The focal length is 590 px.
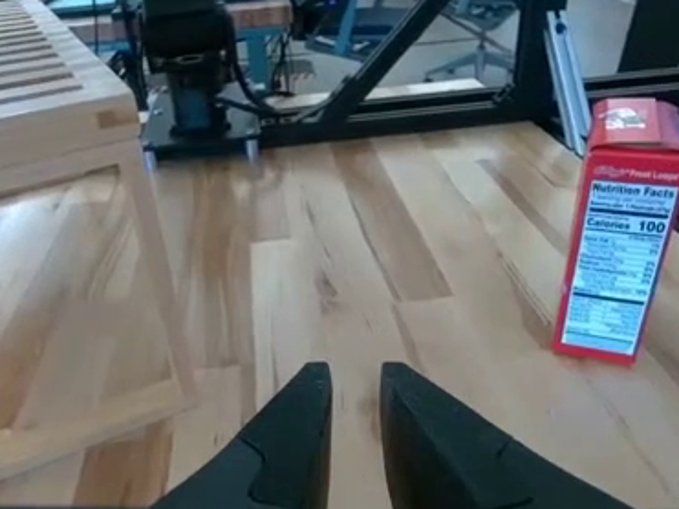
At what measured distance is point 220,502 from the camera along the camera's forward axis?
0.184 ft

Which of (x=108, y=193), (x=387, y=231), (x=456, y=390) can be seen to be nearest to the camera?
(x=456, y=390)

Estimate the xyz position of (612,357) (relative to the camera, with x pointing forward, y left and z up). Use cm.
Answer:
(32.4, -14.7, -5.6)

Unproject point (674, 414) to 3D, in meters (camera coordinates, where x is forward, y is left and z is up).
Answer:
(0.294, -0.164, -0.079)

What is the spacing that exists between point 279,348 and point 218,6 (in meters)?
0.367

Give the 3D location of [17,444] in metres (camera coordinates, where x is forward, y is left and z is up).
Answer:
(0.287, 0.164, -0.096)

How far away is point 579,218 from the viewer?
0.967 ft

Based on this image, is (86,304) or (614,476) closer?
(614,476)

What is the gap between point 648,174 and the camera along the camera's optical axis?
0.891 ft

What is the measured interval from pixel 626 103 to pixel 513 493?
30.2 centimetres

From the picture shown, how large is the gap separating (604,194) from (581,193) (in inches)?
0.43

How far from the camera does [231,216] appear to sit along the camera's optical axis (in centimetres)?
49.9

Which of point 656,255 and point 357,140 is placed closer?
point 656,255

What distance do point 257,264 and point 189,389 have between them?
0.143 m

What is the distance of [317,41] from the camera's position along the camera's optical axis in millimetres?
2834

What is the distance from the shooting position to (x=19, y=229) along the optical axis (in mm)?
499

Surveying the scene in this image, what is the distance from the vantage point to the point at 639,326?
309 millimetres

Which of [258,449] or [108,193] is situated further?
[108,193]

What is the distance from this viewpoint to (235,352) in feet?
1.143

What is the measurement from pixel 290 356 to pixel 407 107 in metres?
0.408

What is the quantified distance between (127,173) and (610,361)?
267mm

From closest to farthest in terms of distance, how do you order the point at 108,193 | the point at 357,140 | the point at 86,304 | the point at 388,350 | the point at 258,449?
the point at 258,449 < the point at 388,350 < the point at 86,304 < the point at 108,193 < the point at 357,140

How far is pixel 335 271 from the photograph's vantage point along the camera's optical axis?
0.421 meters
